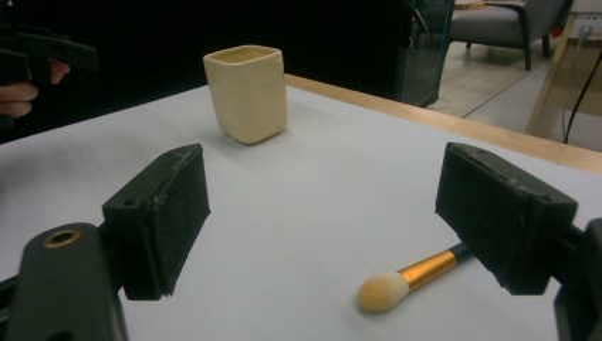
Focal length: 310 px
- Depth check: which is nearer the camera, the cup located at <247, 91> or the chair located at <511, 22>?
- The cup
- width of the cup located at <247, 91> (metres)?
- 0.098 metres
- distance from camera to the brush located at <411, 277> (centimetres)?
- 21.5 centimetres
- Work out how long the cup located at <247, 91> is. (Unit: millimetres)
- 140 millimetres
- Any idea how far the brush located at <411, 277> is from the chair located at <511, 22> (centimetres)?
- 340.5 centimetres
